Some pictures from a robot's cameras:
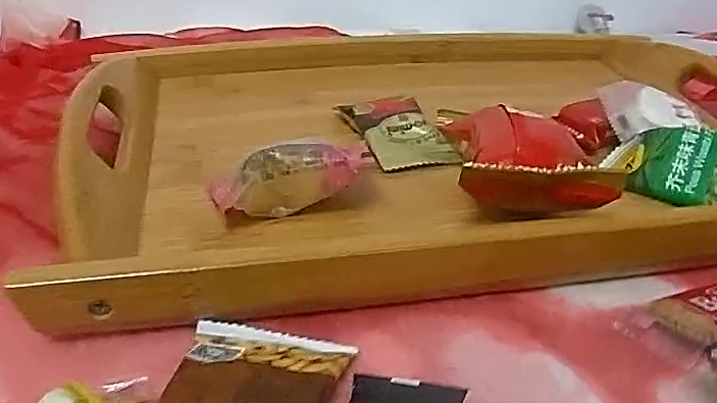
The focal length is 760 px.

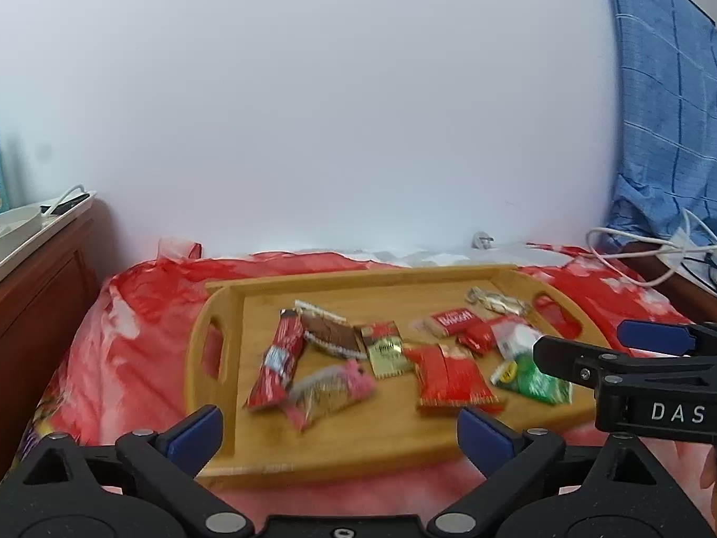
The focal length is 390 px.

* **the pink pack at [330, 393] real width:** 3.2 cm
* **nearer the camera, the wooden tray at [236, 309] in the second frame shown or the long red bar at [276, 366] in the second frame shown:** The long red bar
